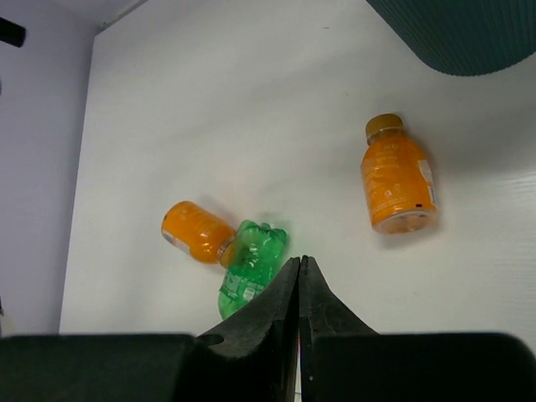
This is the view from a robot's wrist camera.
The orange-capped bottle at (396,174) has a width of 6 centimeters.
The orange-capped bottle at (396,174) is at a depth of 35 centimeters.
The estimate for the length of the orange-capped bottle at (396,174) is 12 centimeters.
